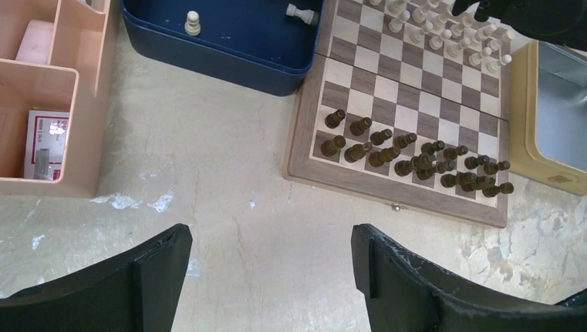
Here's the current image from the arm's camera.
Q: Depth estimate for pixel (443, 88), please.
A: 42.1 cm
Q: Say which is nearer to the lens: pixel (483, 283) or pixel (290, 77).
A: pixel (290, 77)
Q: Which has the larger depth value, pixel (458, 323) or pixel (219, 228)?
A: pixel (219, 228)
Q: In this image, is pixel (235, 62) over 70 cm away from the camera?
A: no
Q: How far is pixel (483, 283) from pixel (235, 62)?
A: 39.5 cm
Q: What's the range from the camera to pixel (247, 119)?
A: 36.3 cm
